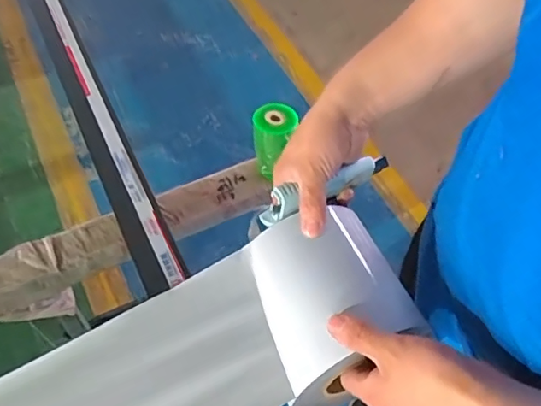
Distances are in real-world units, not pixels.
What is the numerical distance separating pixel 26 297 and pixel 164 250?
0.680 ft

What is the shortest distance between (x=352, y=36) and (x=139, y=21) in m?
1.06

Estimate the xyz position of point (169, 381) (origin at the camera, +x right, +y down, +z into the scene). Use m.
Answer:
(-0.084, 0.151, 0.460)

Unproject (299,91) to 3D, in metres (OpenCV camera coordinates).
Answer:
(0.135, -0.514, 2.382)

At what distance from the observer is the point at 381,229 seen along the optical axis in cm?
171.5

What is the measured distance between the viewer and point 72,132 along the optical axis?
6.666ft

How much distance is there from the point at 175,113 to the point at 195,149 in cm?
34.8

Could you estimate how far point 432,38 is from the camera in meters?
0.46

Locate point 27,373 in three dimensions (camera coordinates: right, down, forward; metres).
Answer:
(-0.204, 0.144, 0.469)

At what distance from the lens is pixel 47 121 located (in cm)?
198.7

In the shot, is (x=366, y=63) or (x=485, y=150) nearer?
(x=485, y=150)

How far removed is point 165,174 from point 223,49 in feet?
2.34

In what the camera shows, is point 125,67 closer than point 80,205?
No

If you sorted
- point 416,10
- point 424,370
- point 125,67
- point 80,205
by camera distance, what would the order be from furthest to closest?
point 125,67, point 80,205, point 416,10, point 424,370

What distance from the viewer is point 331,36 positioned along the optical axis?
2691 mm

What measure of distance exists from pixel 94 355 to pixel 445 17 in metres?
0.43

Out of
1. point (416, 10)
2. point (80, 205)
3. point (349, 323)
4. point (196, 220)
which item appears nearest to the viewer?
point (349, 323)

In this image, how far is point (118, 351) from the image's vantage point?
0.47 meters

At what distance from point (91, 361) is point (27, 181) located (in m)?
1.75

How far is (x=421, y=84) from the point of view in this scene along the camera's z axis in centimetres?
47.1

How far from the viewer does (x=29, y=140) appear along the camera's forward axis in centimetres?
203.5

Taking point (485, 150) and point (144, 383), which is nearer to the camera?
point (485, 150)

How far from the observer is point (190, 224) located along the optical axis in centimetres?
69.3
